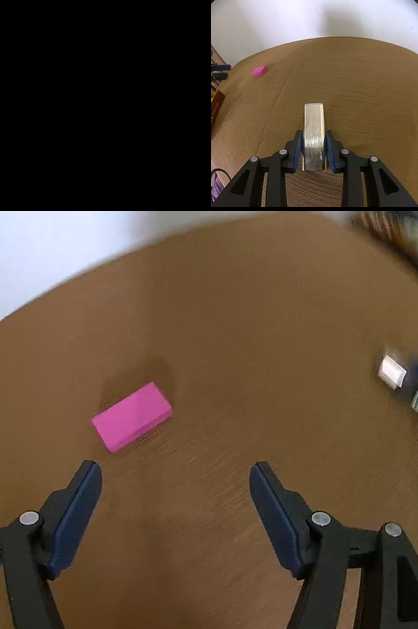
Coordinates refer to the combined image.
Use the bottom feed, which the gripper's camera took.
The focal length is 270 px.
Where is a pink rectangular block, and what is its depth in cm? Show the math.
Position in the image: (131, 416)
Opposite edges: (100, 437), (165, 397)
Size in the image = √((165 - 100)² + (437 - 397)²) = 76 px
Physical size ≈ 6.7 cm
Depth = focal length · physical size / size in the image = 270 · 6.7 / 76 = 23.8 cm
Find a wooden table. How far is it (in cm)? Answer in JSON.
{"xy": [222, 317], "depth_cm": 28.7}
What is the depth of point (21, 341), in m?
0.297
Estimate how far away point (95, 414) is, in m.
0.244
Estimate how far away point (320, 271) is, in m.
0.323
